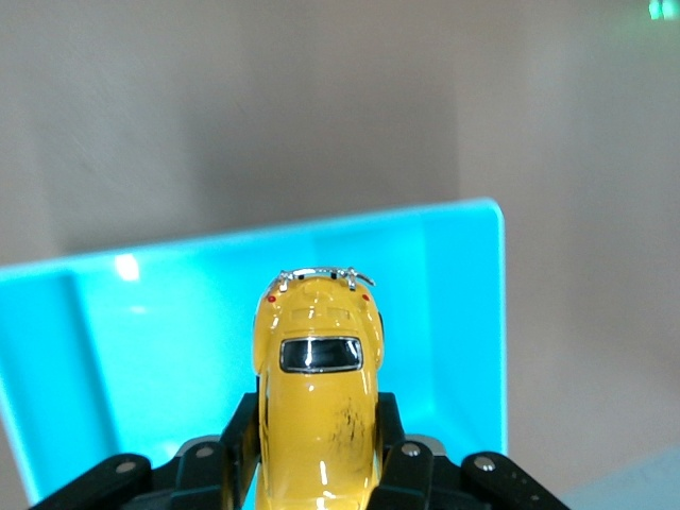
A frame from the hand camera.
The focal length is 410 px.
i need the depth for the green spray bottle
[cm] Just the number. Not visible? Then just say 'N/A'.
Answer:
N/A
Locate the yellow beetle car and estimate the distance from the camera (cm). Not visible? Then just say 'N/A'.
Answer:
(316, 398), 12.5 centimetres
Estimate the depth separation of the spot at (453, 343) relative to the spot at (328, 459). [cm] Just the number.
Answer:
25.2
